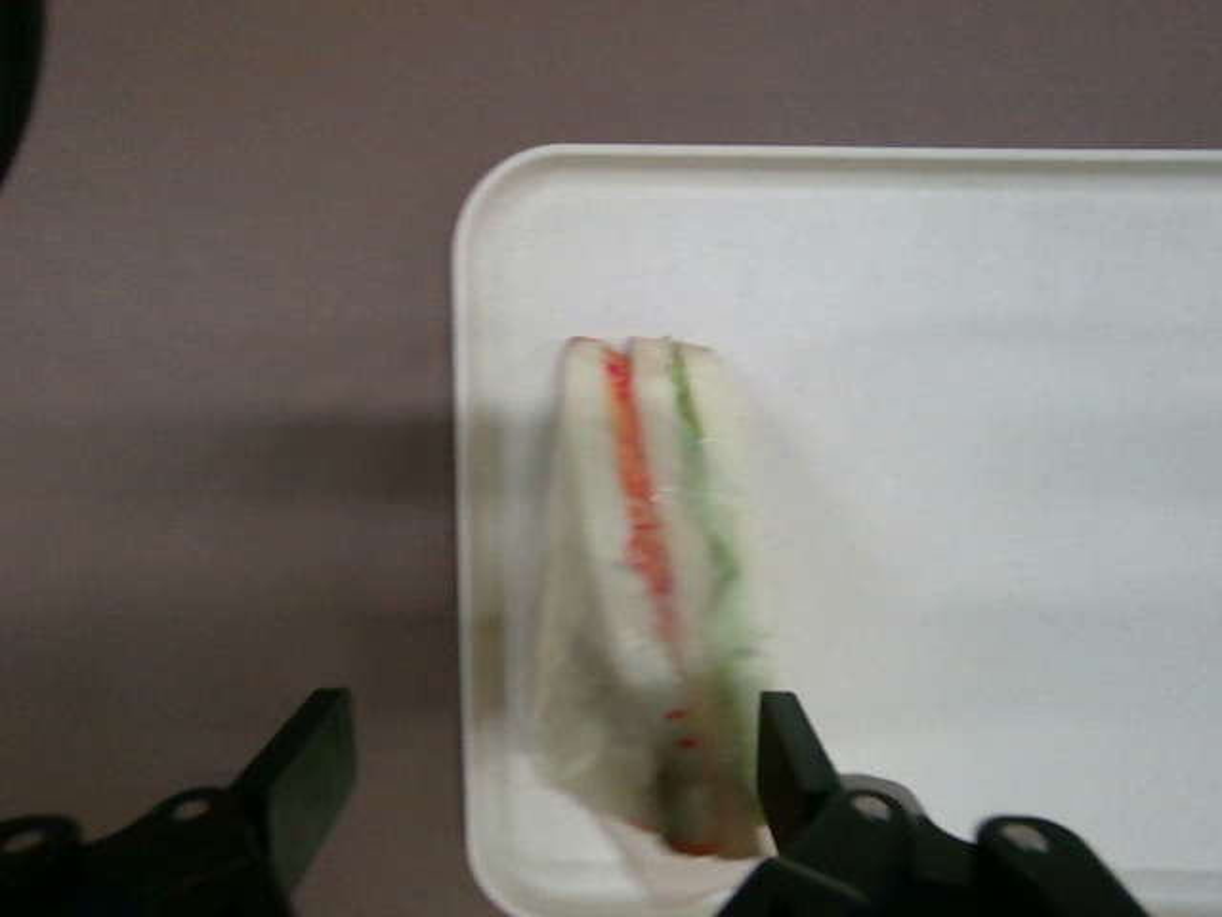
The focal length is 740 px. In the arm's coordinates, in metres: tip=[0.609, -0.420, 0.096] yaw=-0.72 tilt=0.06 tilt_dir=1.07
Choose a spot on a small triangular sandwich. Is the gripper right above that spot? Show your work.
Small triangular sandwich: pixel (650, 595)
Where the gripper would land: (570, 657)
Error right in the image ≈ 0.021 m
Error up in the image ≈ 0.018 m
Image right, in the arm's axes = (cos(yaw), sin(yaw)) = (cos(-0.72), sin(-0.72)) = (0.752, -0.659)
Image up, in the arm's axes = (-sin(yaw), cos(yaw)) = (0.659, 0.752)
Move = error right · image right + error up · image up = 0.021 · (0.752, -0.659) + 0.018 · (0.659, 0.752) = (0.028, 0.000) m
Goal = tip + move = (0.609, -0.420) + (0.028, 0.000) = (0.637, -0.420) m
Distance to move = √(0.028² + 0.000²) = 0.028 m
Lined up (within 0.02 m)? 0.028 ≥ 0.02, so no
